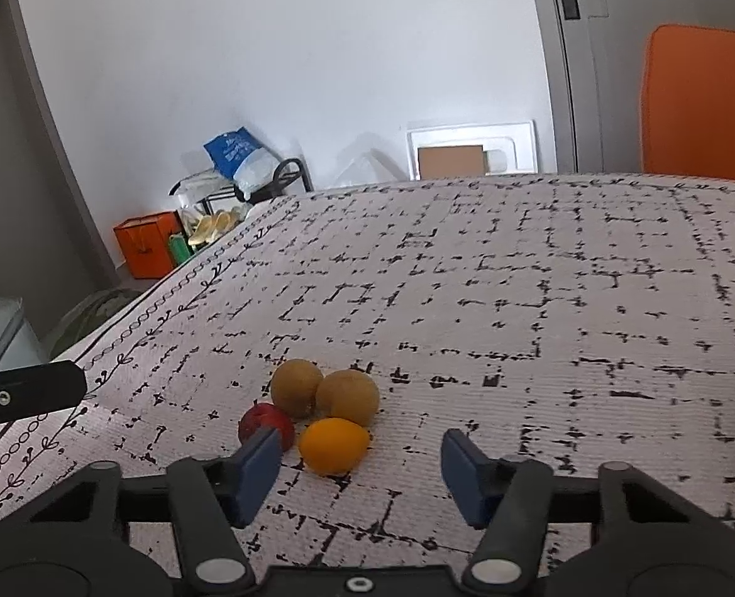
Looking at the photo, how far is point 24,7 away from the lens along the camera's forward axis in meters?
1.718

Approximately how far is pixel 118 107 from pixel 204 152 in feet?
2.022

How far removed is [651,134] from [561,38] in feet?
3.430

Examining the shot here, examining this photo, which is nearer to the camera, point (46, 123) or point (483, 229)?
point (483, 229)

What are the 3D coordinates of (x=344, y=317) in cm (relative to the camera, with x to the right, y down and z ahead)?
(-1.3, 1.1, 27.9)

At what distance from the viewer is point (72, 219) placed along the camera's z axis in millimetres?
2256

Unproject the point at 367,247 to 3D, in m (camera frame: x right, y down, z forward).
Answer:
(0.000, -0.039, 0.363)

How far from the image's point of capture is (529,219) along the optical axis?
1.131ft

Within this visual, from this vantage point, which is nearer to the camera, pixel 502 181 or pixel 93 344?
pixel 93 344

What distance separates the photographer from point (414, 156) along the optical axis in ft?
5.528

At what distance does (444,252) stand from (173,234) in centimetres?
221.6

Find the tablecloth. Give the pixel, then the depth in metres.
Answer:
[536, 312], 0.239 metres

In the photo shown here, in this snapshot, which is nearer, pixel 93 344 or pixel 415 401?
pixel 415 401

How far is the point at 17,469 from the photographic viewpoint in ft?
0.719

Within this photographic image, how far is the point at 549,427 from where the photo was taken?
0.585ft

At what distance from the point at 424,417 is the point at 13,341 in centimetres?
158.3

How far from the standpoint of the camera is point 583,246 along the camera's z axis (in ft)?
0.954

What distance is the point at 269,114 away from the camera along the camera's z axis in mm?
1845
